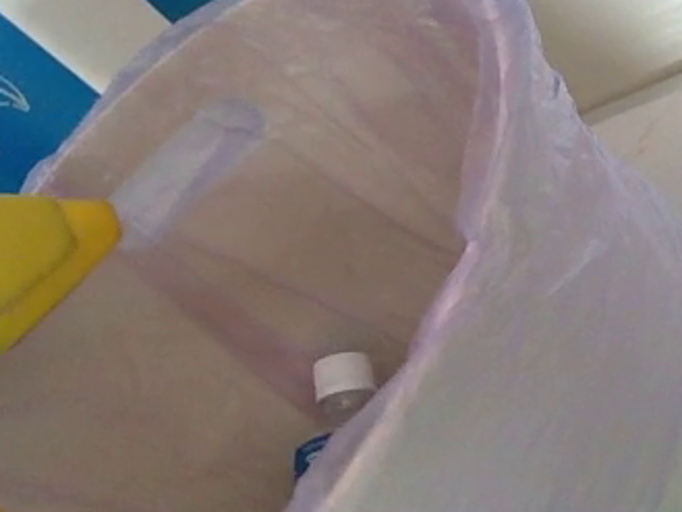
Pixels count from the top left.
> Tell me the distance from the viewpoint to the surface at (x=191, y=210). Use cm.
Roughly 35.8 centimetres.
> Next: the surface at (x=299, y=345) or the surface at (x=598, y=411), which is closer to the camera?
The surface at (x=598, y=411).
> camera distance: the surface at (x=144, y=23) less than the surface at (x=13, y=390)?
Nope.
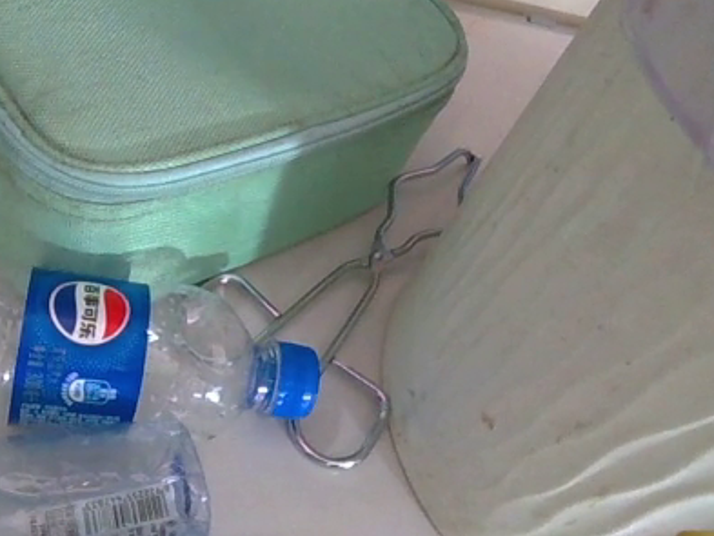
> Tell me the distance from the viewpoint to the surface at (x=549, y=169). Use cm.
Roughly 22.2 centimetres.
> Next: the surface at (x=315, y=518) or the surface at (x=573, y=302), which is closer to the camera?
The surface at (x=573, y=302).
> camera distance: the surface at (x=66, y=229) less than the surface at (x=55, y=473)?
Nope.
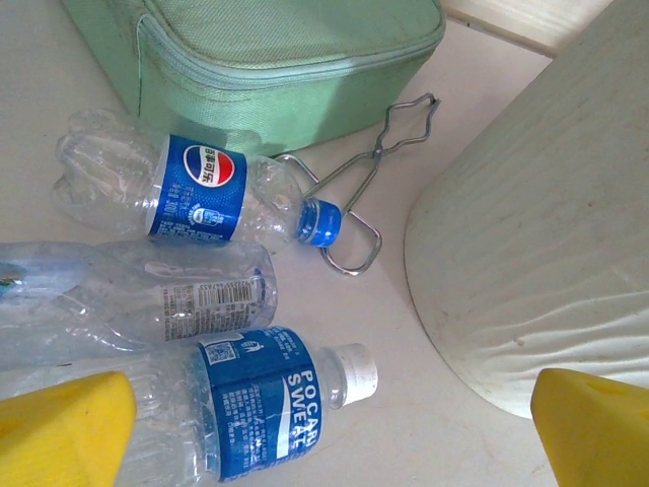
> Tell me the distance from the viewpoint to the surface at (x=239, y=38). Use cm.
Roughly 20.4 centimetres.
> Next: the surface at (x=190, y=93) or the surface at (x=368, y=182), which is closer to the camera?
The surface at (x=190, y=93).
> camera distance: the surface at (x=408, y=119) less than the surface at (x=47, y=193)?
Nope.
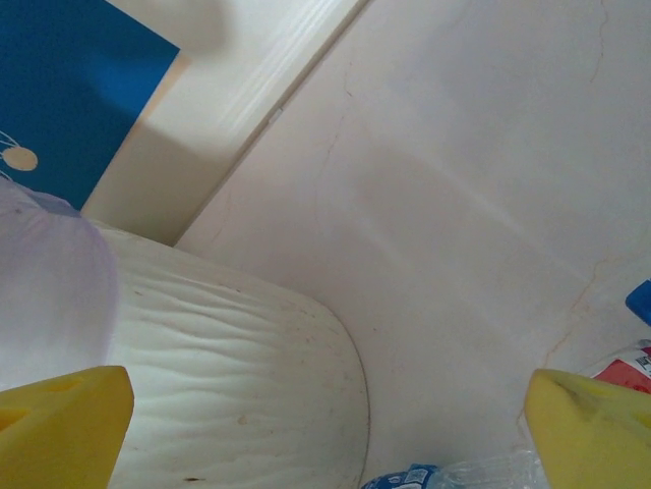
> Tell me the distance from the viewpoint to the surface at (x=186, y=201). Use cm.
Roughly 61.4 centimetres.
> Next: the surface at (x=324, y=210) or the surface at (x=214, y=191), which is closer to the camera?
The surface at (x=324, y=210).
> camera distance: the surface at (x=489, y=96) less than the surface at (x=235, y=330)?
Nope.
